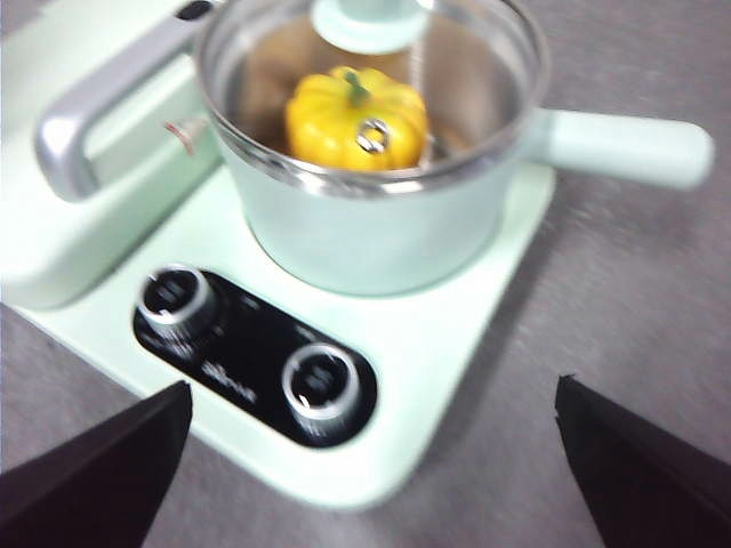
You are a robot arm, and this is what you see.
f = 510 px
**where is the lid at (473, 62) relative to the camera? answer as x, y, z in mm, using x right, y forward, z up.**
(51, 266, 108)

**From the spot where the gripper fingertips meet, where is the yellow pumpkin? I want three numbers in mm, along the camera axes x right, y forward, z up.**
(-11, 143, 109)

